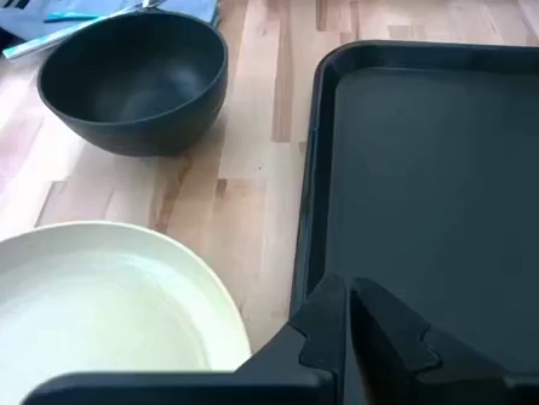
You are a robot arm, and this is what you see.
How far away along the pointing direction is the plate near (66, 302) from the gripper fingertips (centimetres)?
14.5 cm
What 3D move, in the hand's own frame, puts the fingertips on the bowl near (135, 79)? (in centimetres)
18.9 cm left, 5.8 cm up, 32.0 cm forward
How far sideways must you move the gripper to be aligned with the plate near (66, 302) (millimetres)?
187 mm left
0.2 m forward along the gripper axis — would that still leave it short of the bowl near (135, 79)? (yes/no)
yes
